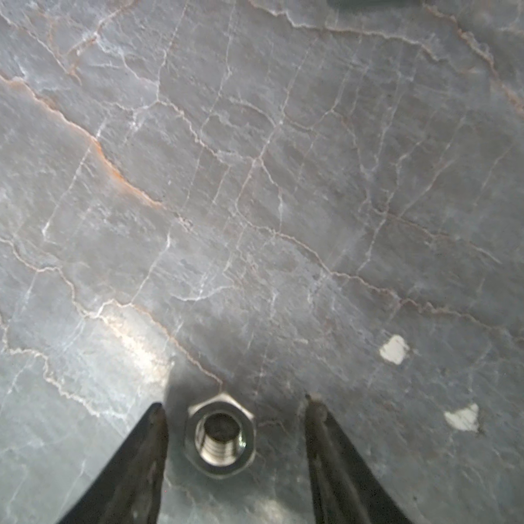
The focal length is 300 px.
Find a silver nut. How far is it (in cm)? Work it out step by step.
Position in the image: (221, 422)
Opposite edges: (185, 435), (255, 435)
Size in the image = 255 - 185 = 70 px
Physical size ≈ 2.3 cm
Distance from the camera = focal length * physical size / size in the image = 300 * 2.3 / 70 = 9.9 cm
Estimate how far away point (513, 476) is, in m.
0.094
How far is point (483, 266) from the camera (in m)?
0.097
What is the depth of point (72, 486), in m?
0.100
